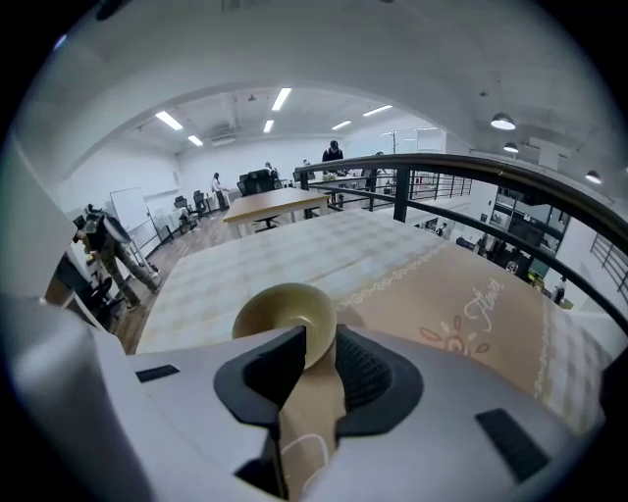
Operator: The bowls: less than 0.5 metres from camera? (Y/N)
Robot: Y
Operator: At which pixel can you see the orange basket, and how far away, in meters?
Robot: no orange basket in this image
